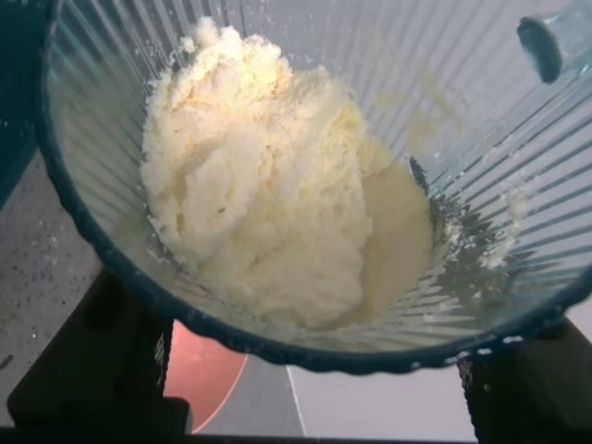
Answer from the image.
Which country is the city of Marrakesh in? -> Marrakesh is in Morocco.
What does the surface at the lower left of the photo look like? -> A grey, speckled surface
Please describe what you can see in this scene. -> A clear, ribbed container with a dark rim is seen from above, holding a pale, clumpy powder. Dark gripper parts show at the lower corners. Part of a pinkish, rounded object is visible below the rim, with grey and pale surfaces around it.
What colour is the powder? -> Pale cream
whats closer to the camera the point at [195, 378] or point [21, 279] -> point [21, 279]
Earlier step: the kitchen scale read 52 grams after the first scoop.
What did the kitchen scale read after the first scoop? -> 52 grams
